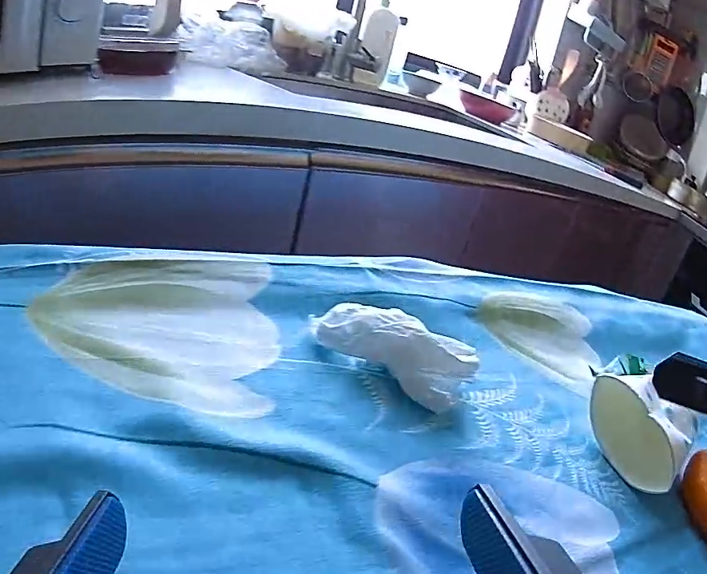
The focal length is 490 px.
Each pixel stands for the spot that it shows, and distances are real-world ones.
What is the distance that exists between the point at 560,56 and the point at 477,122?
24.84 inches

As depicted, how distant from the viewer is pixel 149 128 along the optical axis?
1.556 ft

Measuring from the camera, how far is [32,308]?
9.78 inches

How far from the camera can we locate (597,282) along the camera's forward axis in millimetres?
1242

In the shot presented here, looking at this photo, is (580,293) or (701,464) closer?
(701,464)

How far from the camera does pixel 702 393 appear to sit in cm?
16.4

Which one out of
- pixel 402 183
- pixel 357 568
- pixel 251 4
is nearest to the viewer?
pixel 357 568

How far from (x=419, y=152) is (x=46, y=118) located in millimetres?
487

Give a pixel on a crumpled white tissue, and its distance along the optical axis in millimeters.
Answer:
(397, 353), 280 millimeters

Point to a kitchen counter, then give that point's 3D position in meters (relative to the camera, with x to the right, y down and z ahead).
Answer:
(161, 121), at (-0.197, -0.183, 0.479)

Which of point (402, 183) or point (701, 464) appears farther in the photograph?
point (402, 183)

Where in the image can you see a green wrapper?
(630, 366)

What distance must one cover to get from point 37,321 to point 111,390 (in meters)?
0.076

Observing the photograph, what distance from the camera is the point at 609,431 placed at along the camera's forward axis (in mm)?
281

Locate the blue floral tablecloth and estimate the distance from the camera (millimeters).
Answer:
(209, 469), 195 millimeters

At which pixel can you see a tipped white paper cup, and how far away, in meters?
(637,433), 0.264 meters

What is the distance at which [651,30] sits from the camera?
5.215 ft

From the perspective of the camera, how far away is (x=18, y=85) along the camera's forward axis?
1.521 ft

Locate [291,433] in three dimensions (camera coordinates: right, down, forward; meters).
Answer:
(-0.029, 0.070, 0.227)

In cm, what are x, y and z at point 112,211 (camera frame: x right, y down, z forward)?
(-26.1, -9.0, 49.5)

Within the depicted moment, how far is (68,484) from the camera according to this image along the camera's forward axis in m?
0.163

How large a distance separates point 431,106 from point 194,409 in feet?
3.856
